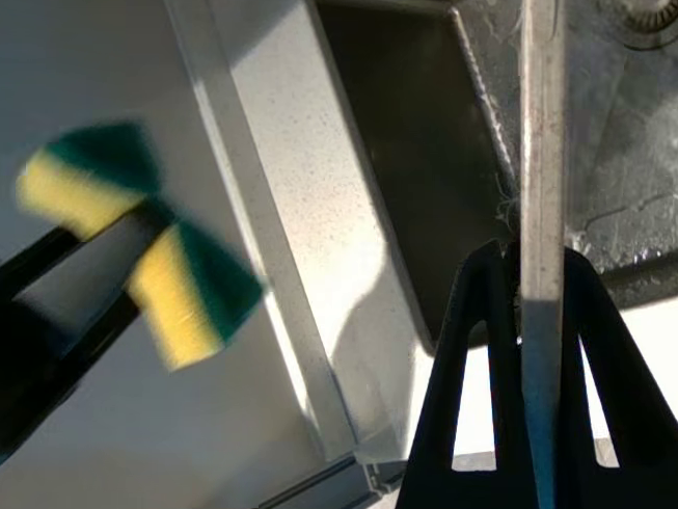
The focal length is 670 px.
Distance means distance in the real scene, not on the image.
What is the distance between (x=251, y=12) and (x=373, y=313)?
0.376 meters

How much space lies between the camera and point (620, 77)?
27.31 inches

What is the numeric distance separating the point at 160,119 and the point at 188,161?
0.054 m

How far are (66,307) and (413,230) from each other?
0.498 meters

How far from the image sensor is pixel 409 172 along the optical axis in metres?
0.744

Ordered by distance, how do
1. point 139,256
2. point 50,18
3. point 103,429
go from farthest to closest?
point 50,18 > point 103,429 > point 139,256

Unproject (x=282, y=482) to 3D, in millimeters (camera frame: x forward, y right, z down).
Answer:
(769, -61, 260)

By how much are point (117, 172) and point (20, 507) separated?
0.482m

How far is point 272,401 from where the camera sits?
78.9 cm

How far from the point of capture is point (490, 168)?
80.8 centimetres

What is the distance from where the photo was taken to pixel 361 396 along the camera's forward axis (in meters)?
0.774

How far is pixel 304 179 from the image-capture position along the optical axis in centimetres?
78.8

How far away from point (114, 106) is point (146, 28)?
114 mm

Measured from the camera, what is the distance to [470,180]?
2.583 ft

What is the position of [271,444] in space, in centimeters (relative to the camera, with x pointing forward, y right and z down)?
(77.4, -7.4, 21.6)

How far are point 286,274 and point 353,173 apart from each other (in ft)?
0.557

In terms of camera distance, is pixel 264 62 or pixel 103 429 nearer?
pixel 103 429

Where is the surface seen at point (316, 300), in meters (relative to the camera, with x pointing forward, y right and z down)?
(0.812, -0.024, 0.056)

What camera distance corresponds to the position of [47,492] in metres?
0.643

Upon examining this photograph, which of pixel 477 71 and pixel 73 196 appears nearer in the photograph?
pixel 73 196

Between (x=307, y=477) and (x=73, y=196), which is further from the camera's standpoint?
(x=307, y=477)

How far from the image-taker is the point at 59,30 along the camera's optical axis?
0.778 metres

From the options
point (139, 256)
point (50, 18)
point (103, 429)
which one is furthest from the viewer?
point (50, 18)
